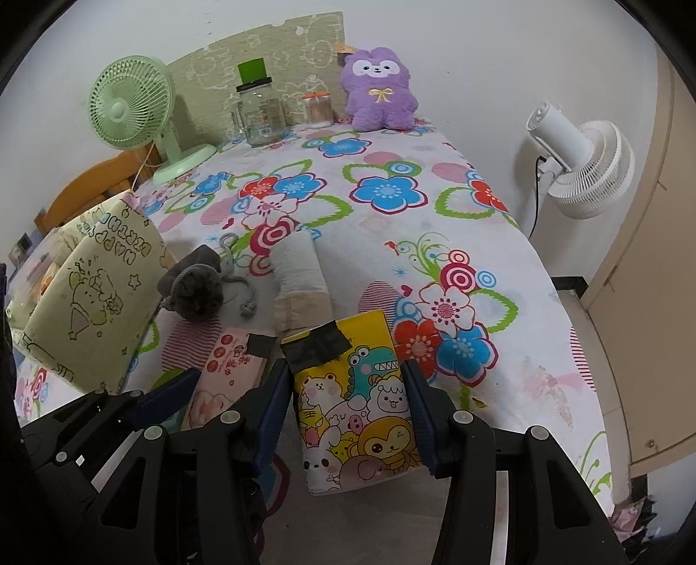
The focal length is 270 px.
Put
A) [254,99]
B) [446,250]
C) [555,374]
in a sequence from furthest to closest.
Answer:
[254,99] → [446,250] → [555,374]

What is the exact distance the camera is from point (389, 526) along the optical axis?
0.090m

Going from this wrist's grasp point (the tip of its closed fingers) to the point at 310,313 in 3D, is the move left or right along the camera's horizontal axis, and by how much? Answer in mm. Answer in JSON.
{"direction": "left", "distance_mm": 23}

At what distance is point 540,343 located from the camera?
0.454ft

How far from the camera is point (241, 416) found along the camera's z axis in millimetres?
76

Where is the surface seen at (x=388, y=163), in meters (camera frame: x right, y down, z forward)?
(0.055, -0.176, 0.317)

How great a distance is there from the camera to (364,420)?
93 mm

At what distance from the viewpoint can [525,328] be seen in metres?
0.147

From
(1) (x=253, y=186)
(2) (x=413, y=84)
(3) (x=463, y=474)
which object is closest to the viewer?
(3) (x=463, y=474)

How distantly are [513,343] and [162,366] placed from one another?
243 mm

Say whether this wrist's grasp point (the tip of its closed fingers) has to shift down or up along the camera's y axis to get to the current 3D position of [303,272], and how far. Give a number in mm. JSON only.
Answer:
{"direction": "up", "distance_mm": 54}

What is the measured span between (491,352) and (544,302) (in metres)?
0.066

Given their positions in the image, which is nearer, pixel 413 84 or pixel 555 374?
pixel 555 374

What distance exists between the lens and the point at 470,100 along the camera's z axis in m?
0.464

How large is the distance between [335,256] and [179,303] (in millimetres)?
124

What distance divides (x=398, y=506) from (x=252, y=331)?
13.8cm

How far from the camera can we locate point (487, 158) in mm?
579

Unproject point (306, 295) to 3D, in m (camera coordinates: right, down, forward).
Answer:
(-0.025, -0.001, 0.172)

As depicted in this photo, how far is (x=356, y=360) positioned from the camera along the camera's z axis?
0.109 metres

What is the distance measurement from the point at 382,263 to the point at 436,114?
0.552m

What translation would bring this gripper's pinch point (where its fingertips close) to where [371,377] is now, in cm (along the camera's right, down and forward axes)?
(0.9, -0.5, -2.7)

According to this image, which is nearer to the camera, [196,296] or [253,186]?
[196,296]

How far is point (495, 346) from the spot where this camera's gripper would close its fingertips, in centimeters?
9.1

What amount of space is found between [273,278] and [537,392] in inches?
7.88

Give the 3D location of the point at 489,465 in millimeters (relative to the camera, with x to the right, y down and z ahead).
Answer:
(37, 44, 52)

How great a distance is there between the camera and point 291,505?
0.101 meters

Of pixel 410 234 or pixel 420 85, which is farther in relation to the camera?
pixel 420 85
